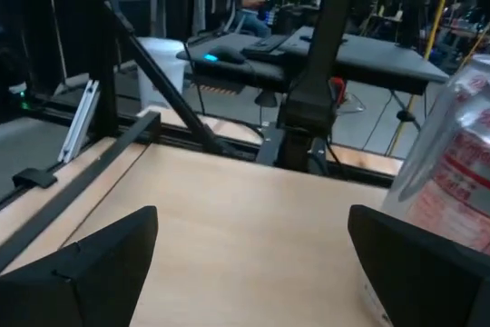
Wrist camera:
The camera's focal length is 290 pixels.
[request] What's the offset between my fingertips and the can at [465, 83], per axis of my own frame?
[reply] That's 0.117 metres to the right, 0.042 metres up and 0.067 metres forward.
